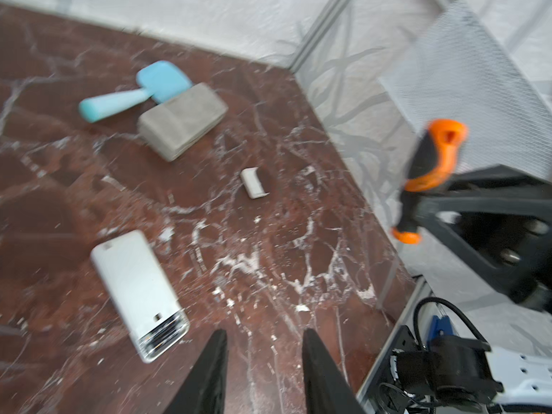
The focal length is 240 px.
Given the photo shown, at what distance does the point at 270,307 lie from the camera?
37.0 centimetres

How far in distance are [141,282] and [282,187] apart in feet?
1.033

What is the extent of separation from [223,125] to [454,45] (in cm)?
52.0

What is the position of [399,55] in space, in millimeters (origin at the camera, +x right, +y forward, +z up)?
(316, 636, 367)

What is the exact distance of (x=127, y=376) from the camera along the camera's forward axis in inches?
9.38

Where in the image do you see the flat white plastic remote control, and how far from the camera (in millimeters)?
(135, 282), 264 millimeters

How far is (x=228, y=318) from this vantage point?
324 millimetres

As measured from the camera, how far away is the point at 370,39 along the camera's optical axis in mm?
670

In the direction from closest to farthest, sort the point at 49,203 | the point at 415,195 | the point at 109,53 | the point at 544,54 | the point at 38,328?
the point at 415,195 → the point at 38,328 → the point at 49,203 → the point at 109,53 → the point at 544,54

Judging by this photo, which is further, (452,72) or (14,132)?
(452,72)

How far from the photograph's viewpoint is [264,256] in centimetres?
40.5

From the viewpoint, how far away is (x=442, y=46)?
0.539 metres

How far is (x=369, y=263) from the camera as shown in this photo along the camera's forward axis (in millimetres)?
580

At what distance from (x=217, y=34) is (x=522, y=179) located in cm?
64.2

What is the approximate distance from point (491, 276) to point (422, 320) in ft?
1.764

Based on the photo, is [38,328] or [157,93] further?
[157,93]

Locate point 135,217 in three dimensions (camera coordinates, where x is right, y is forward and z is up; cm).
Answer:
(-18.3, 30.6, -1.3)

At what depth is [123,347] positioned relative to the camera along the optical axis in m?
0.246
